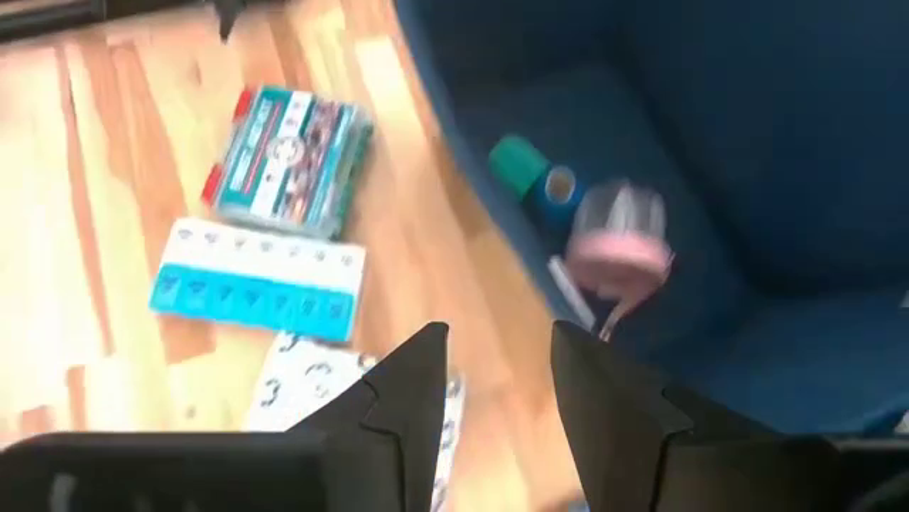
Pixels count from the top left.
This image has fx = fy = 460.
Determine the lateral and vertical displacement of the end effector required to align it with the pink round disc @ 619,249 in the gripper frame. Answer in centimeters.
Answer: Right 13.9 centimeters; down 8.5 centimeters.
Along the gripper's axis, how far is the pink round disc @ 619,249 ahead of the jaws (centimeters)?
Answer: About 30.3 centimeters.
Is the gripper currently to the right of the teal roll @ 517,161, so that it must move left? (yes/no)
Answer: No.
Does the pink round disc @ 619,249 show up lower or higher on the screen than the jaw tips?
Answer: Higher.
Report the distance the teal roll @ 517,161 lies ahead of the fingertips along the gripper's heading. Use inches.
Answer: About 15.7 inches.
